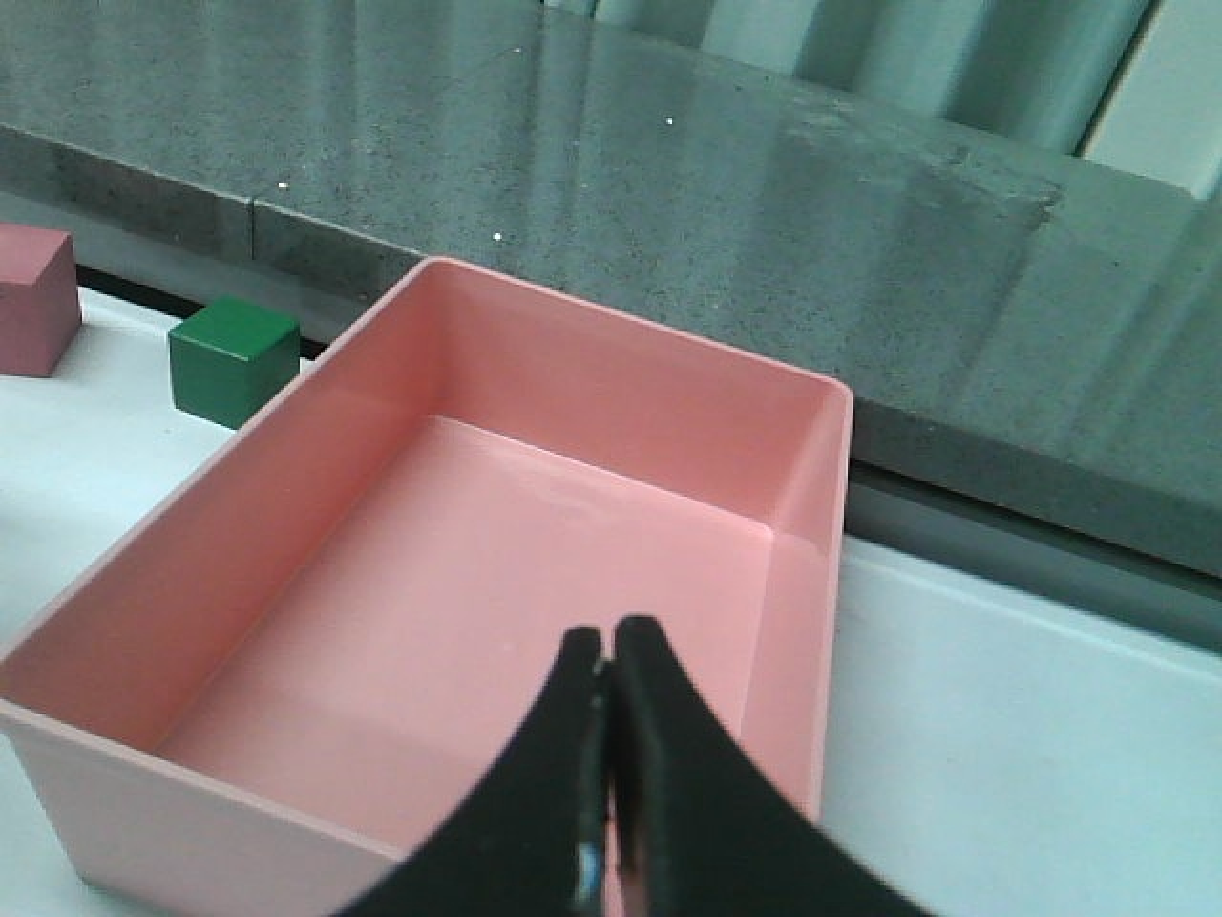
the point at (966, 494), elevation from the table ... 5cm
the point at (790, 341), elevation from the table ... 9cm
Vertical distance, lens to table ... 34cm
